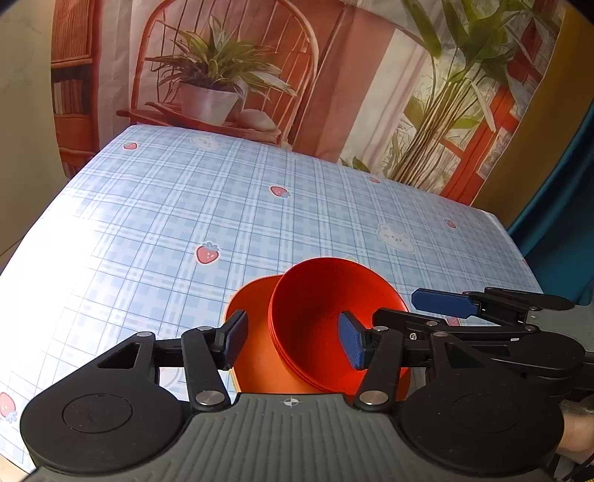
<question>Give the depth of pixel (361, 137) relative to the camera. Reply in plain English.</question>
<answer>It's roughly 56.6 centimeters from the lens.</answer>
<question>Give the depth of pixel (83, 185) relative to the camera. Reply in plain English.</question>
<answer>It's roughly 29.6 centimeters from the lens.</answer>
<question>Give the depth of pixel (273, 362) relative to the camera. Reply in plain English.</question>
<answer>It's roughly 21.7 centimeters from the lens.</answer>
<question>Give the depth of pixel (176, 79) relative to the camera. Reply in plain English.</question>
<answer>It's roughly 47.8 centimeters from the lens.</answer>
